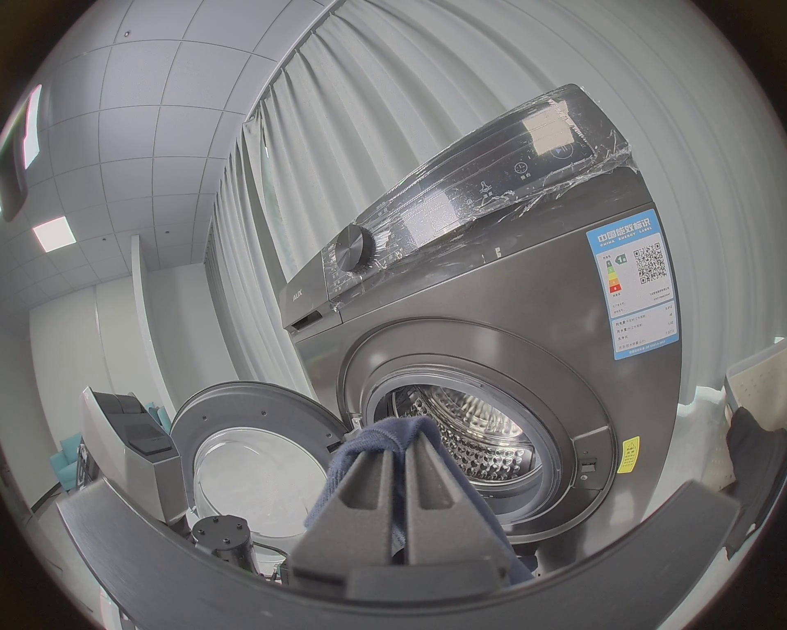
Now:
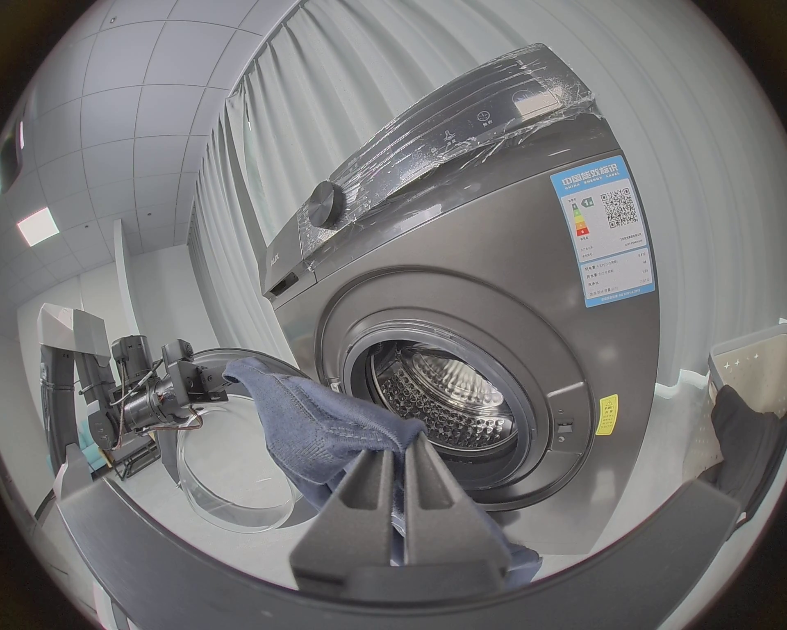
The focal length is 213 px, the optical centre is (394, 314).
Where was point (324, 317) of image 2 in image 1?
[348, 356]
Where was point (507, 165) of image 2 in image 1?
[543, 221]
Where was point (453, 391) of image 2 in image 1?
[471, 421]
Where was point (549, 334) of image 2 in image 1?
[577, 384]
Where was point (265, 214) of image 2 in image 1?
[282, 238]
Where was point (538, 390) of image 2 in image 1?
[564, 433]
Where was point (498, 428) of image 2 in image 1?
[518, 459]
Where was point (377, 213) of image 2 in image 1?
[408, 262]
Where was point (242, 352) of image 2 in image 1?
[260, 386]
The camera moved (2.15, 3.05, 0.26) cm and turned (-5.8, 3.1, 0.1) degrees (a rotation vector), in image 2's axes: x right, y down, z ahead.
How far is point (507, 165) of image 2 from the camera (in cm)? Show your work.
Match in image 1: (543, 221)
Lens distortion: too large to triangulate
Depth by eye ≈ 13.9 cm
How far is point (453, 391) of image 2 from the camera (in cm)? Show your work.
Match in image 1: (471, 421)
Lens distortion: too large to triangulate
Depth by eye ≈ 59.7 cm
